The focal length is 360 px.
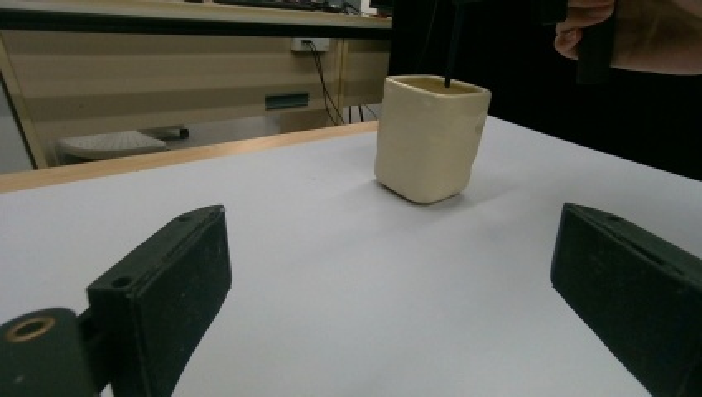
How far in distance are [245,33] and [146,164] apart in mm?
785

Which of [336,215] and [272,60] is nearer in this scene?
[336,215]

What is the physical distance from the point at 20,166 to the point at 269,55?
2.973 feet

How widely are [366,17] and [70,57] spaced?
3.395ft

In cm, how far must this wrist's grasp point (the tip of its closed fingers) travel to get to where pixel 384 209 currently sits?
22.6

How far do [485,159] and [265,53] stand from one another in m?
1.209

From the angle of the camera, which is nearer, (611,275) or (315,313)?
(611,275)

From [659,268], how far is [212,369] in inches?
7.32

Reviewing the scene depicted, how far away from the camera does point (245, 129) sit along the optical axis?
2.225 metres

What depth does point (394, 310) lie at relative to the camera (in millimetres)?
227

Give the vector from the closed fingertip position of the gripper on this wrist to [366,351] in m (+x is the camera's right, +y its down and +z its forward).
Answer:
(-0.001, 0.077, 0.084)

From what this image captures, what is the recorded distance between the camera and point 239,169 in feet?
1.280

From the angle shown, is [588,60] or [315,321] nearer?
[315,321]

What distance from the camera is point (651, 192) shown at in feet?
1.398

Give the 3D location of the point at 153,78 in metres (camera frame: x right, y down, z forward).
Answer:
(-0.690, -0.419, 1.241)

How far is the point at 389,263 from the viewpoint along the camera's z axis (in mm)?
268

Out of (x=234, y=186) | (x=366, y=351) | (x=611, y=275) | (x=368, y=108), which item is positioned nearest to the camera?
(x=611, y=275)

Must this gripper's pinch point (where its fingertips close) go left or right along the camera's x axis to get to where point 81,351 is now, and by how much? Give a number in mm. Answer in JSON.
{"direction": "left", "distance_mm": 48}

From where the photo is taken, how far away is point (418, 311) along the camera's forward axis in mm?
227

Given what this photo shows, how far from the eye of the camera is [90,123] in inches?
46.82

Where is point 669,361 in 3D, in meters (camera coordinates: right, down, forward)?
(0.057, 0.029, 0.064)

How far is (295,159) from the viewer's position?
0.428 metres

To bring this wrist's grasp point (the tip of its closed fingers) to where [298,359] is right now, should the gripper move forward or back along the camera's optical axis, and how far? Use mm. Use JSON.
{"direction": "forward", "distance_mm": 76}

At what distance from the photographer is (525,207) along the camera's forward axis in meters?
0.367

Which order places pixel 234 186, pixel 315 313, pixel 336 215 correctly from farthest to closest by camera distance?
pixel 234 186, pixel 336 215, pixel 315 313

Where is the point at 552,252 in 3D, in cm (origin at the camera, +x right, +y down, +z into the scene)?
(16.7, 4.5, 29.8)

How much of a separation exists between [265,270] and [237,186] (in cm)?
13.5
